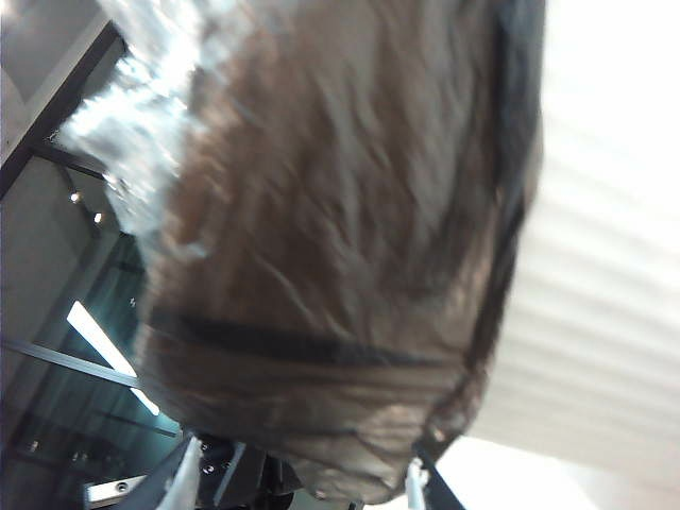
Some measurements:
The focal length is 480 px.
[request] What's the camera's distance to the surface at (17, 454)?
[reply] I'd say 327 cm.
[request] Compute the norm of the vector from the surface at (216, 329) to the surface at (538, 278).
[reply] Around 8 cm.
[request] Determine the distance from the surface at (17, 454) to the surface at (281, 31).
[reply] Somewhere around 413 cm.
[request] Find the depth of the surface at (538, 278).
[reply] Estimated at 12 cm.
